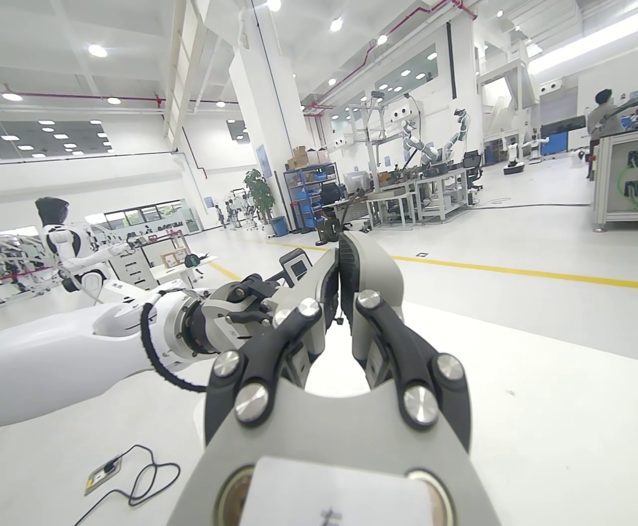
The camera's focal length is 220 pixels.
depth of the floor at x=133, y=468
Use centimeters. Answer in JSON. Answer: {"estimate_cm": 105}
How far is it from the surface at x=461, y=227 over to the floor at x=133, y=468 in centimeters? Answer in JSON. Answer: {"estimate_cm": 393}
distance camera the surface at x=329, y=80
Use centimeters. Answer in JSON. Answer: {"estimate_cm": 665}
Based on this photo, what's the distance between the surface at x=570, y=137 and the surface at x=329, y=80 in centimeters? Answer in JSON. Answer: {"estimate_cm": 644}
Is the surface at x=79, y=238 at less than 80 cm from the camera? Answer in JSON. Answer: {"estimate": false}
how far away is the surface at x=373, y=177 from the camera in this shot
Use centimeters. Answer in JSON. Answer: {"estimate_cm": 452}
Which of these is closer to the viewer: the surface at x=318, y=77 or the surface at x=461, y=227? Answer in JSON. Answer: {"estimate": "surface at x=461, y=227"}
